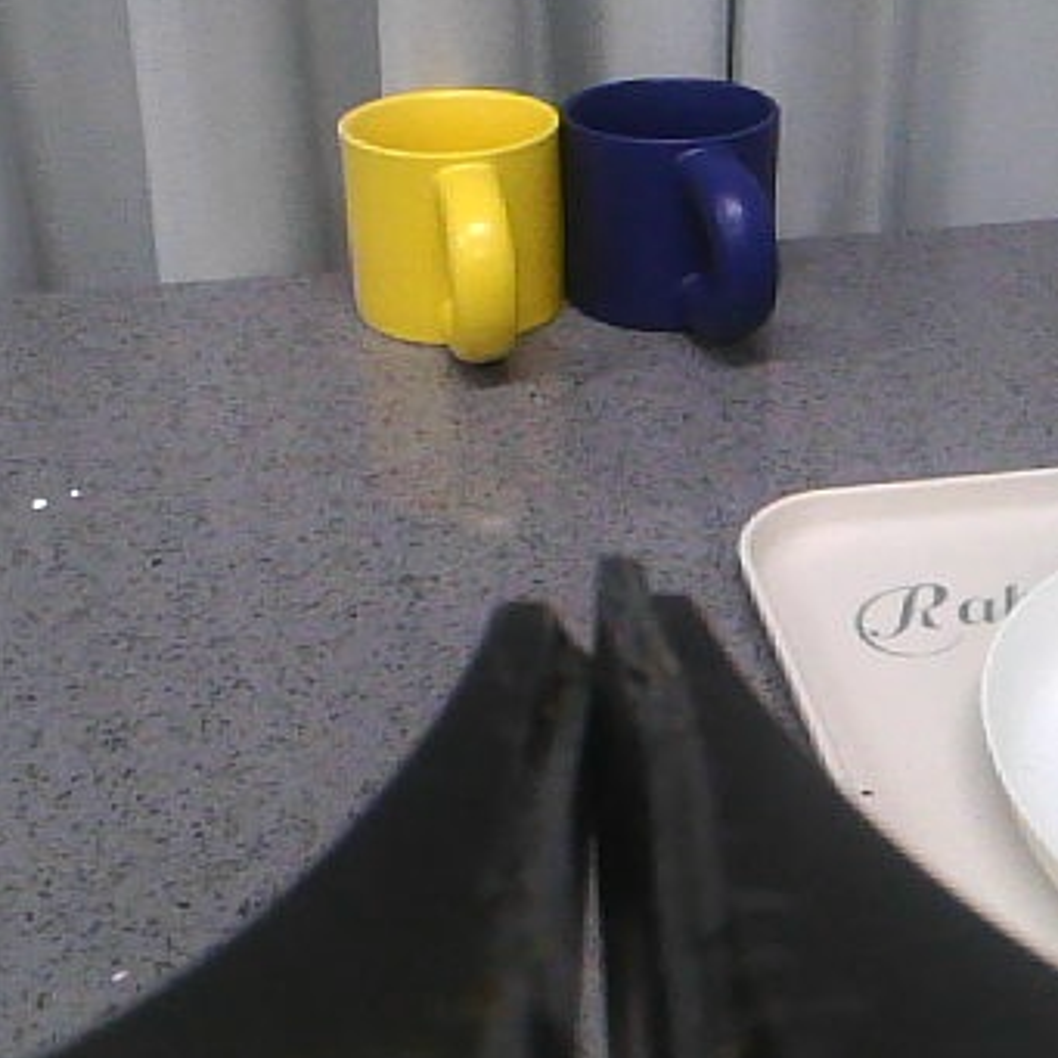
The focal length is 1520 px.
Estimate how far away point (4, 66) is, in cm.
65.4
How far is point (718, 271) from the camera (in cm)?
56.1
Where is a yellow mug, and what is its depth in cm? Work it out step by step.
Pixel: (448, 172)
Endpoints: (349, 229), (560, 220)
Size in pixels = √((560 − 349)² + (229 − 220)²) = 211 px
Actual size ≈ 8.4 cm
Depth = focal length × actual size / size in pixels = 1520 × 8.4 / 211 = 60.5 cm
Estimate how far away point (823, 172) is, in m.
0.693
